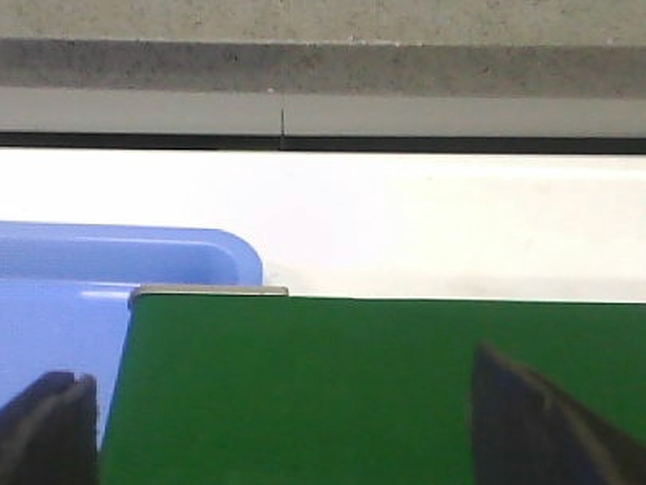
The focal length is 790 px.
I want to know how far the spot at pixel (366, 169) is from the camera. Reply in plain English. The distance from the camera to the spot at pixel (366, 169) is 21.7 inches.
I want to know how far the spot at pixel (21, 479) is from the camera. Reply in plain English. The distance from the camera to the spot at pixel (21, 479) is 3.4 inches.
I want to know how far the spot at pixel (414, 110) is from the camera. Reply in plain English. The distance from the camera to the spot at pixel (414, 110) is 21.1 inches.
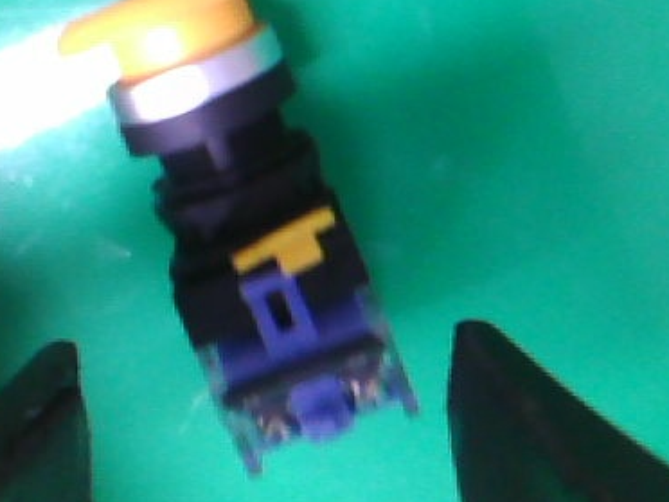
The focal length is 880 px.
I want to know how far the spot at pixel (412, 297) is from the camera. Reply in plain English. The distance from the camera to the spot at pixel (412, 297) is 6.9 inches.
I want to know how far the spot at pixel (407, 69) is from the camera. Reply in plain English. The distance from the camera to the spot at pixel (407, 69) is 6.4 inches.
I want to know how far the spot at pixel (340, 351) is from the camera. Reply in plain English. The distance from the camera to the spot at pixel (340, 351) is 5.4 inches.
